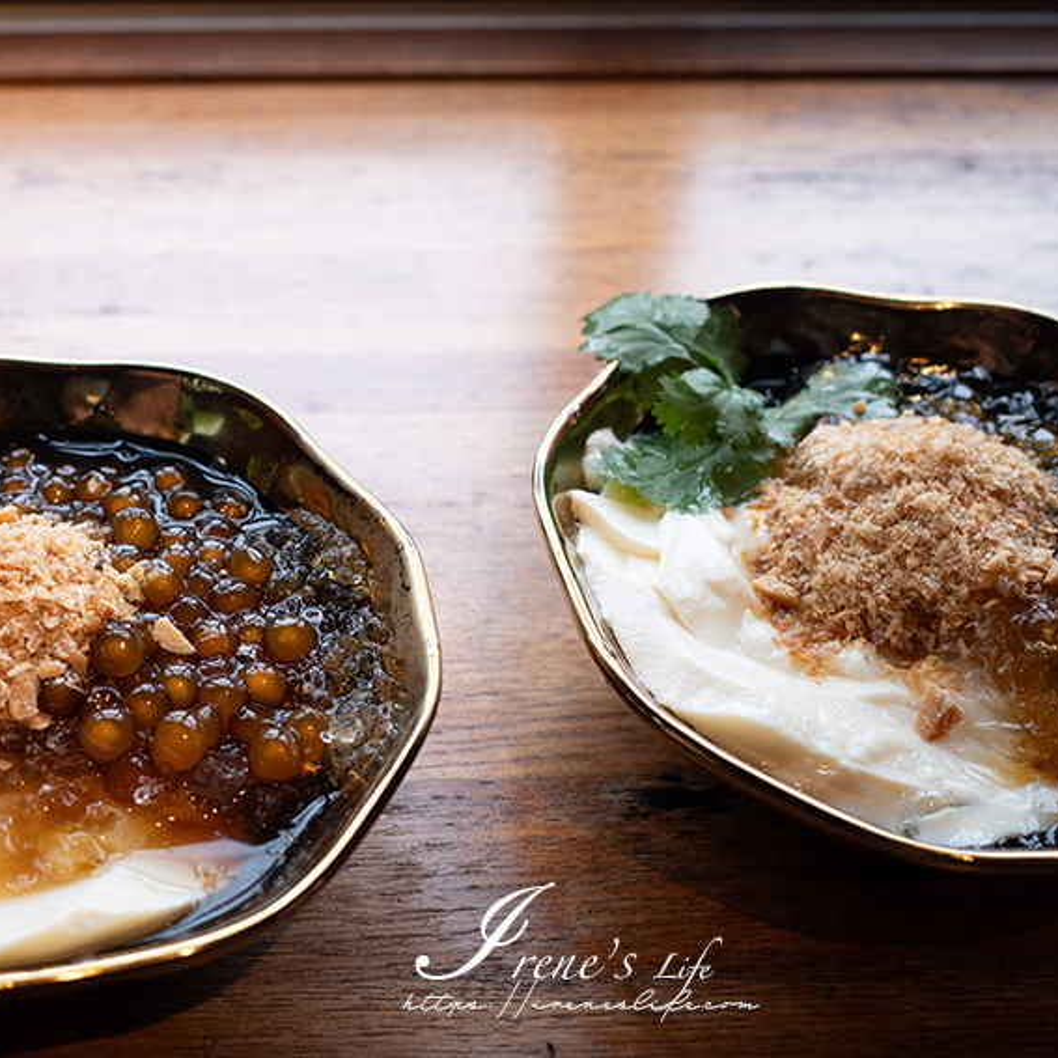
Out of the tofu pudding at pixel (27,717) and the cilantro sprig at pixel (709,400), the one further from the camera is the cilantro sprig.
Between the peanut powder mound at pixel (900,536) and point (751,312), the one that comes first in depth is the peanut powder mound at pixel (900,536).
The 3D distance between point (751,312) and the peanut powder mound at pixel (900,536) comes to 70 millimeters.
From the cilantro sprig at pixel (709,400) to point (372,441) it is 80 millimeters.
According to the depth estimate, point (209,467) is 293 millimeters from the camera.
